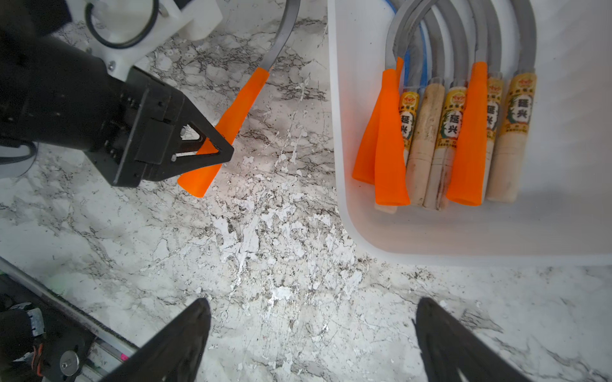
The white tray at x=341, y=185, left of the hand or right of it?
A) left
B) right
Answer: B
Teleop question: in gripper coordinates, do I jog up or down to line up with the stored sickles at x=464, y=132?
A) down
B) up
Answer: B
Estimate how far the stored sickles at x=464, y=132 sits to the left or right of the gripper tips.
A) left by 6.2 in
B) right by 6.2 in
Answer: B
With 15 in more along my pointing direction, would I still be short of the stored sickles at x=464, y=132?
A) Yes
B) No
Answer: B
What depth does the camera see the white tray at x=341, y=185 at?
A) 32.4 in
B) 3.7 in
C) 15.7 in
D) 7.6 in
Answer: D
